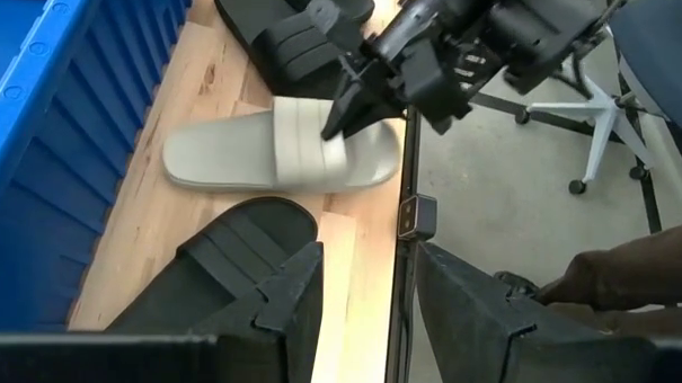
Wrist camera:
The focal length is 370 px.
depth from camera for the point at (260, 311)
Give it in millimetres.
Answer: 65 mm
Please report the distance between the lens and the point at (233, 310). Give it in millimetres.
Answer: 65 mm
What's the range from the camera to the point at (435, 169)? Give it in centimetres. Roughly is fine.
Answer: 146 cm
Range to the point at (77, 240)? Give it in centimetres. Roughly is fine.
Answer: 32 cm
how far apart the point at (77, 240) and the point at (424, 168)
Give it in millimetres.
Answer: 1273 mm
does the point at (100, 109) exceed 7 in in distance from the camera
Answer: yep
